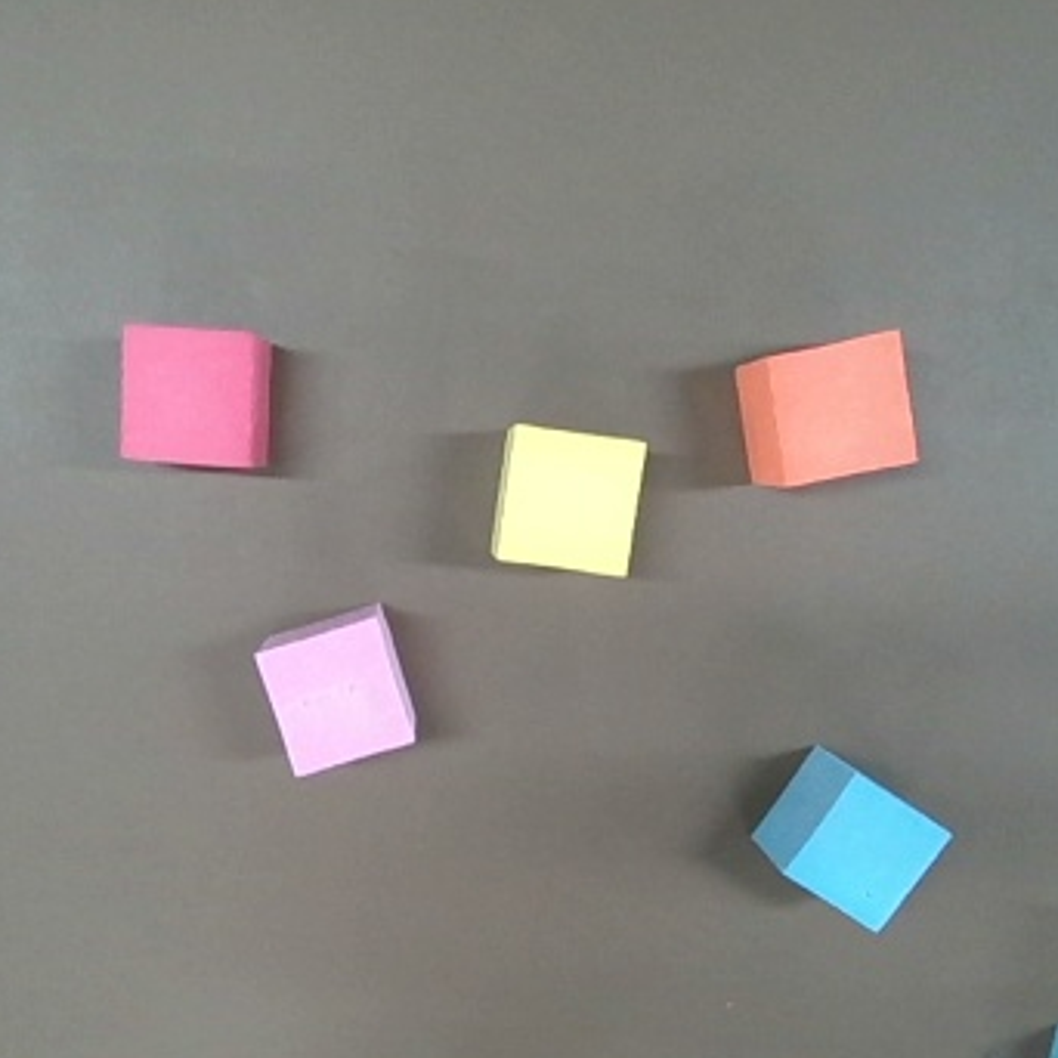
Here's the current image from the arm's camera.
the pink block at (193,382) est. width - 6.5 centimeters
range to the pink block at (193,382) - 53.7 centimeters
